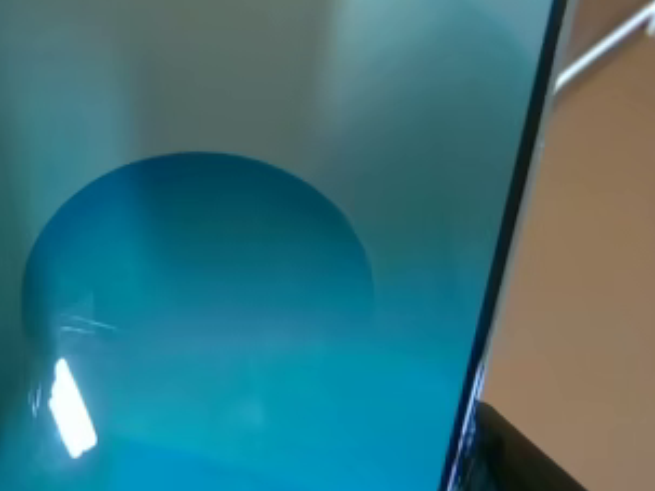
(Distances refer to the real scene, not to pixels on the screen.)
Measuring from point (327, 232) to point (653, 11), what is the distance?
0.78 metres

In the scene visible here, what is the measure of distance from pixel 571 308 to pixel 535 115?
831 millimetres

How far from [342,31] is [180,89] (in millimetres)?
16

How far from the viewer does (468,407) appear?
0.09 meters

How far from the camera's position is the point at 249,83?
0.215 feet

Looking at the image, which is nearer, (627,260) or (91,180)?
(91,180)

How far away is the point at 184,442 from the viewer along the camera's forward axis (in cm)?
8.5

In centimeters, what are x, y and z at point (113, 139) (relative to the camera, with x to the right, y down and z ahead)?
(-2.1, -1.0, 6.6)

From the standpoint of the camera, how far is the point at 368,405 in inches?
3.37

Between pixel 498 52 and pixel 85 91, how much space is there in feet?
0.13

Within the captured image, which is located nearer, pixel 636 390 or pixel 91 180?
pixel 91 180

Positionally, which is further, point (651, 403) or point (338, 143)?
point (651, 403)

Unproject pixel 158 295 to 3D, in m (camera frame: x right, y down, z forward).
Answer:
(-0.018, 0.005, 0.075)

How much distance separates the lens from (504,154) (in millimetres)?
74

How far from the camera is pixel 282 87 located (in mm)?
66

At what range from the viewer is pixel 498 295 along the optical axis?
0.268 feet

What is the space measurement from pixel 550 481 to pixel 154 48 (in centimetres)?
5.8

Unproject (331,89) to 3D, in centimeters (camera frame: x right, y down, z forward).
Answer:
(0.0, -1.5, 6.7)

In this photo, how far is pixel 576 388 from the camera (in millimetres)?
857

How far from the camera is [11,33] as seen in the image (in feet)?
0.20
